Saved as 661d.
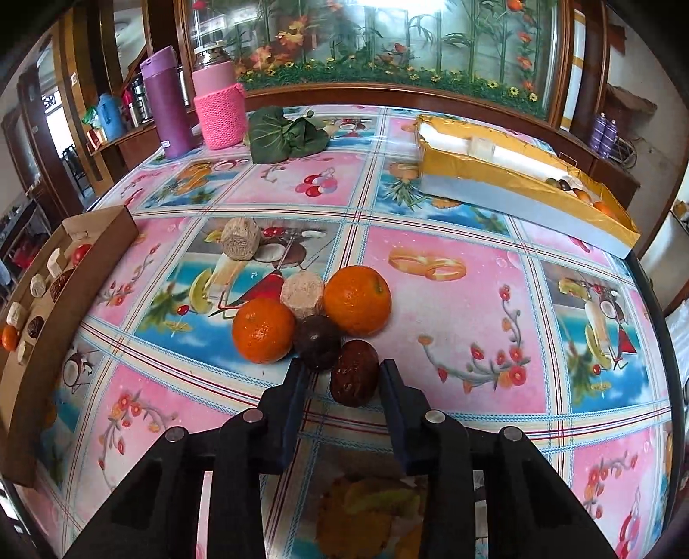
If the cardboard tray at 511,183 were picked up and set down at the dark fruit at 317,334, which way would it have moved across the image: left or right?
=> left
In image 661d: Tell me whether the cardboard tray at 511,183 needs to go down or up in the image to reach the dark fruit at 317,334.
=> down
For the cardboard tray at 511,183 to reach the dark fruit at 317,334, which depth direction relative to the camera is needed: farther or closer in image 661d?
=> closer
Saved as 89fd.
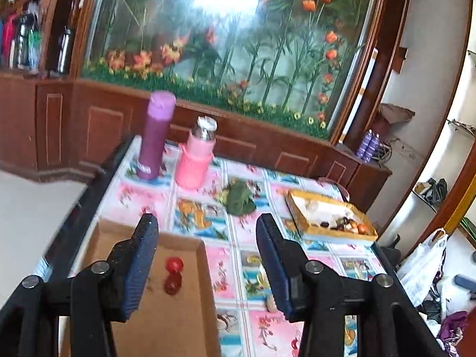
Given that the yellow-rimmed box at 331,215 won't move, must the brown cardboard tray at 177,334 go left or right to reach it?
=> right
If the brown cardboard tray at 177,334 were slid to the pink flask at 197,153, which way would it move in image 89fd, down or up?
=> up
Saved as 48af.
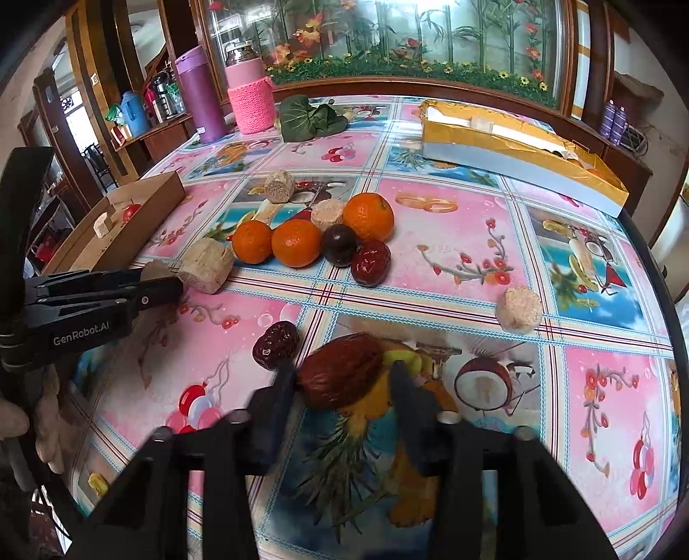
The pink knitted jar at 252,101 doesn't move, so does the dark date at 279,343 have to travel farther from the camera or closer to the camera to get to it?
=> farther
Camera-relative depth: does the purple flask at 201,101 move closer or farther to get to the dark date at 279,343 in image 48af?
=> closer
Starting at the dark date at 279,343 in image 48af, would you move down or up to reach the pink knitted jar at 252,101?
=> up
